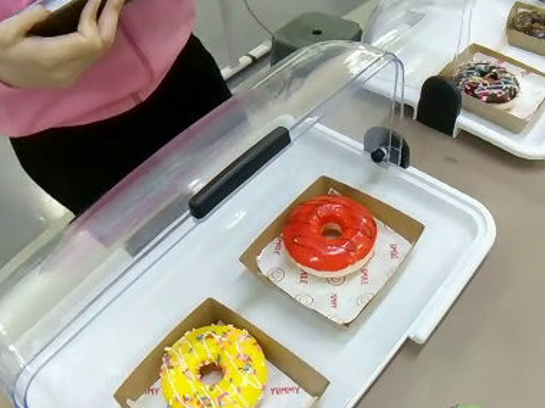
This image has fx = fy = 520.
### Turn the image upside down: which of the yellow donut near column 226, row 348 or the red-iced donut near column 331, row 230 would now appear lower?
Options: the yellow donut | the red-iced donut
the red-iced donut

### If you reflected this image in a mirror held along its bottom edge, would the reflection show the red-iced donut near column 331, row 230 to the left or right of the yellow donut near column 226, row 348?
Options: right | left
right

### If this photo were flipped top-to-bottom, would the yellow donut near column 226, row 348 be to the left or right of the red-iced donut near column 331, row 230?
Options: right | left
left

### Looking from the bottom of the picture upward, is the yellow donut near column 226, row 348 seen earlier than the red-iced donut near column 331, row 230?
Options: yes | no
yes

